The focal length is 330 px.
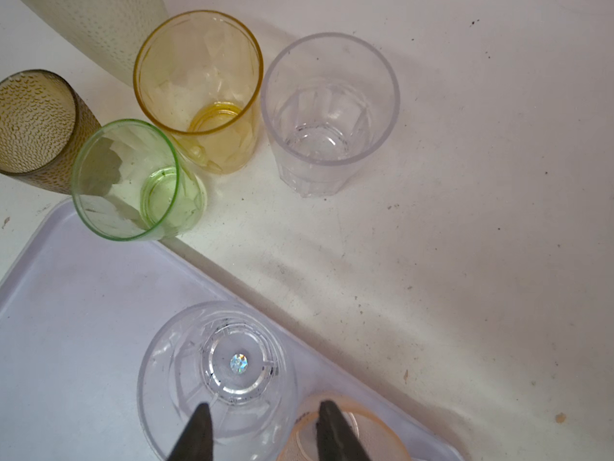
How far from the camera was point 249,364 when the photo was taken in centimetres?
25.0

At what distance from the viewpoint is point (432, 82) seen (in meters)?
0.321

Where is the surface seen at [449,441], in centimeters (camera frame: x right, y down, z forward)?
(10.3, 14.6, 25.6)

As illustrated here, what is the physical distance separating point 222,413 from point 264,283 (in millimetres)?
98

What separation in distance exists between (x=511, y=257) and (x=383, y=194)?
113mm

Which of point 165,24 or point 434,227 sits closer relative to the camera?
point 165,24

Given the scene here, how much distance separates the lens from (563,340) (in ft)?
0.923

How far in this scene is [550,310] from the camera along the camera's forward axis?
0.936 ft

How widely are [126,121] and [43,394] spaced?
0.210 m

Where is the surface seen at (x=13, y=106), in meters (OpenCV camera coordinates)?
(-0.214, -0.084, 0.212)

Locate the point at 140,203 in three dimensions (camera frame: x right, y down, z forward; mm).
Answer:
(-147, -22, 268)

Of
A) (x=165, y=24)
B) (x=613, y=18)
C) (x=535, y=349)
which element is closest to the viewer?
(x=165, y=24)

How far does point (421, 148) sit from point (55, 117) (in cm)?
30.2

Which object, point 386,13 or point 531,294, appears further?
point 386,13

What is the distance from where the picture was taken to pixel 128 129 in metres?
0.206

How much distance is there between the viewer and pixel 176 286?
25.9 centimetres

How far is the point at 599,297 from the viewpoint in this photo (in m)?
0.291

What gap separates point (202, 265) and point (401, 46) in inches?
10.50

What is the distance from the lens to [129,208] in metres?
0.255

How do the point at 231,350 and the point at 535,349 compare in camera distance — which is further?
the point at 535,349

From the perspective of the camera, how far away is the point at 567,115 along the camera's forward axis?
1.067 ft

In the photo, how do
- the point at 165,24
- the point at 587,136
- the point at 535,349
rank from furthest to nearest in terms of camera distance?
1. the point at 587,136
2. the point at 535,349
3. the point at 165,24

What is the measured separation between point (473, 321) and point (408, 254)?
68mm
